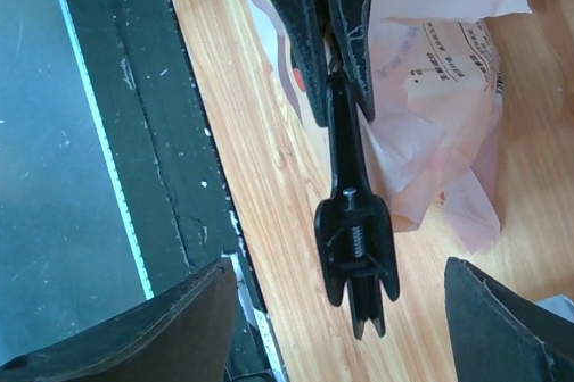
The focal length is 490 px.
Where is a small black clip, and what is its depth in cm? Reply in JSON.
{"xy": [352, 219], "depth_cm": 15.2}
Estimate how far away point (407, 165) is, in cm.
16.5
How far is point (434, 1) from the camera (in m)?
0.188
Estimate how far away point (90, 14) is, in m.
0.459
